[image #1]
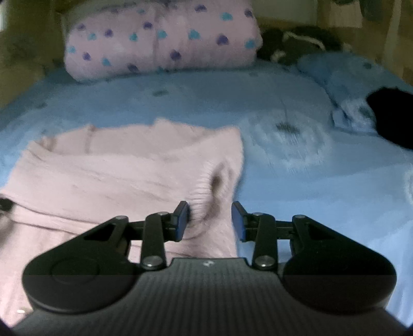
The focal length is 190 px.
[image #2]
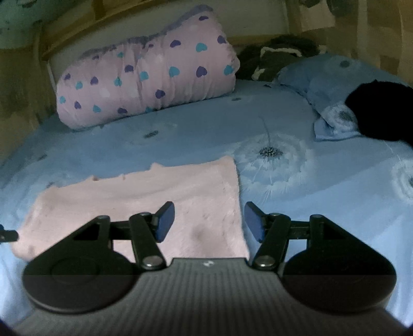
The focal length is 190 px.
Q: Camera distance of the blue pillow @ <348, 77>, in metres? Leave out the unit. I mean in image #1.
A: 0.458
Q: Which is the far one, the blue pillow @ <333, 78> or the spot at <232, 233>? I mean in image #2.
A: blue pillow @ <333, 78>
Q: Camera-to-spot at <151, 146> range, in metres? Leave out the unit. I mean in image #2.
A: 0.510
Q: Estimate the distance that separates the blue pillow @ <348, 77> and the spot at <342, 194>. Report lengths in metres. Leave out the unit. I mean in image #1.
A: 0.490
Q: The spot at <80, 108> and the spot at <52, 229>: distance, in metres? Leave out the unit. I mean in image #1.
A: 0.453
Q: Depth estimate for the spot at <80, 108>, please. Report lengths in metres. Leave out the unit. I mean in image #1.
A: 0.486
